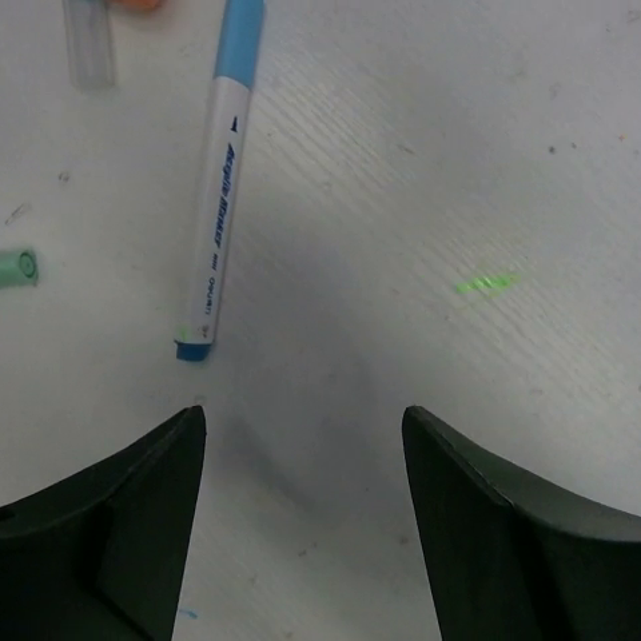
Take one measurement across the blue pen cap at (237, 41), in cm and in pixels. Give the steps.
Physical size ≈ 1.2 cm
Endpoints: (221, 39), (258, 44)
Size in pixels = √((258 − 221)² + (44 − 39)²) = 37 px
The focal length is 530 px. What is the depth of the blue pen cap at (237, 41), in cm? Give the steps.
Depth = focal length × physical size ÷ size in pixels = 530 × 1.2 ÷ 37 = 17.2 cm
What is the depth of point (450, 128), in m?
0.167
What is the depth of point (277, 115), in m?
0.174
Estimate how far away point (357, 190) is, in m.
0.172
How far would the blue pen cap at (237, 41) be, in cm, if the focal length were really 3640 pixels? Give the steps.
Depth = focal length × physical size ÷ size in pixels = 3640 × 1.2 ÷ 37 = 118.1 cm
